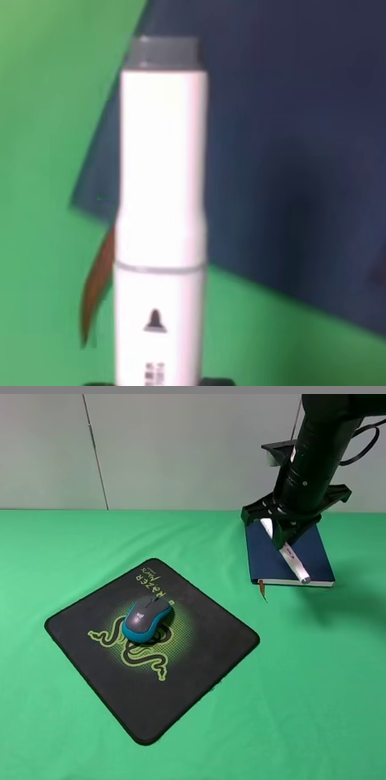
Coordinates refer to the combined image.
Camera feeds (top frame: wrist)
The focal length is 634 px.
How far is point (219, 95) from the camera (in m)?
0.206
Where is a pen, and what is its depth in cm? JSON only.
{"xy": [161, 240], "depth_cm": 10.8}
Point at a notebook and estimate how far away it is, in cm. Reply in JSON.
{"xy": [318, 125], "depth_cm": 20.8}
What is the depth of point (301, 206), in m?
0.213
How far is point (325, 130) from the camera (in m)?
0.208
